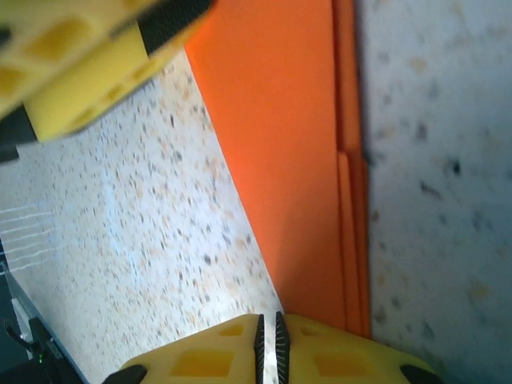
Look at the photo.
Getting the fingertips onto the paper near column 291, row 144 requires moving 0 inches to the right, 2 inches up and 0 inches forward.
